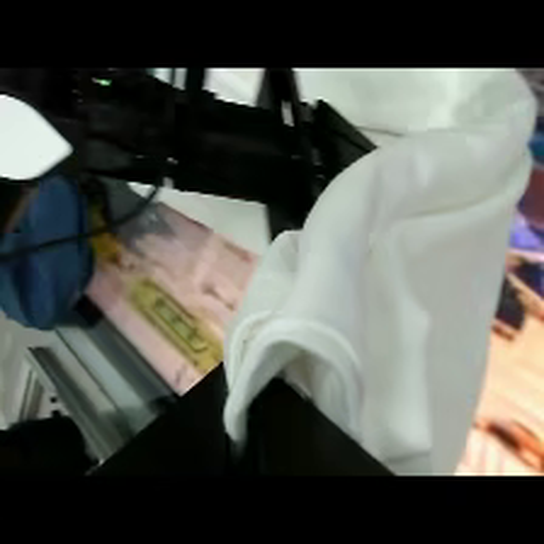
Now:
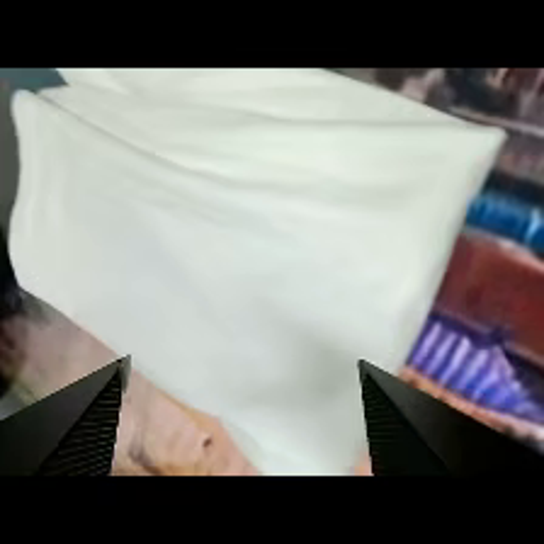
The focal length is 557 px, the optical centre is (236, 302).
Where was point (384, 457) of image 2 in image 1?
on the gripper
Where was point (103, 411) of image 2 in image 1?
on the gripper
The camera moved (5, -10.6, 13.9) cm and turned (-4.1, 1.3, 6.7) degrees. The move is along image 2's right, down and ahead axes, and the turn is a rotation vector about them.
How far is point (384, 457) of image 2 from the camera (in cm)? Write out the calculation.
Same point in image 1: it moves with the camera, so can't triangulate
Depth by eye ≈ 17.1 cm
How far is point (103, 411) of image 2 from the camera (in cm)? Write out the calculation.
Same point in image 1: it moves with the camera, so can't triangulate
Depth by eye ≈ 17.4 cm
